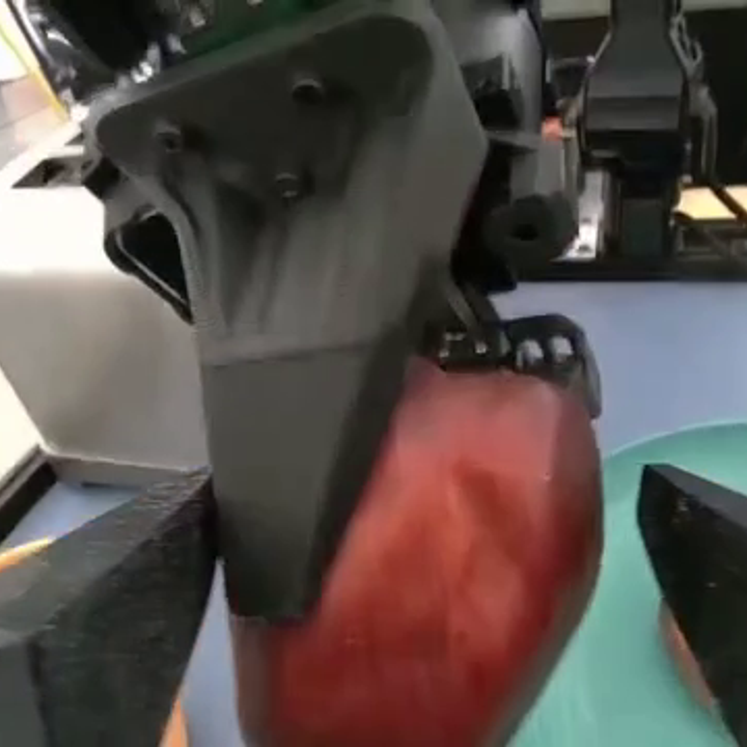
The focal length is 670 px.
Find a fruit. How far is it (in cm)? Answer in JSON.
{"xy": [430, 550], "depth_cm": 9.1}
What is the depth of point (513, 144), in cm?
14.8
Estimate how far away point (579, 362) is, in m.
0.19
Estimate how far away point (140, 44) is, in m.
0.12
